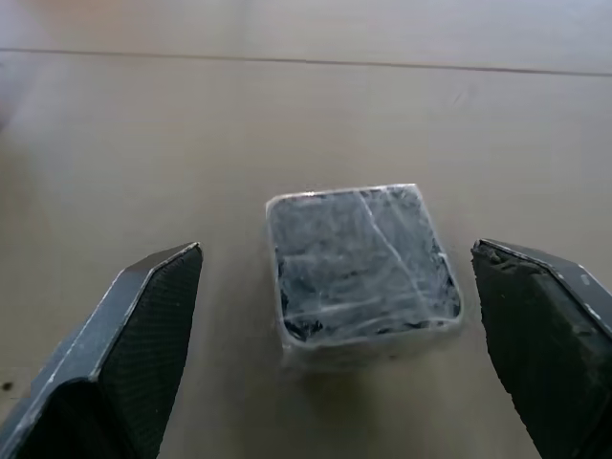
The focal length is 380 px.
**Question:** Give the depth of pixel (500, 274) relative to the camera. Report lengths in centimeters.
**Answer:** 8.3 cm

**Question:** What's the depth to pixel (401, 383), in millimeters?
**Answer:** 98 mm

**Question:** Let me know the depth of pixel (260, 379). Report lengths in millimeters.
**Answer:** 94 mm

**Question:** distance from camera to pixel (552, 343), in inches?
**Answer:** 2.5 in

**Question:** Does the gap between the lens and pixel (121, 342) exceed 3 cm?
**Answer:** yes

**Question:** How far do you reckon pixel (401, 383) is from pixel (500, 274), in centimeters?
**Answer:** 3.8 cm

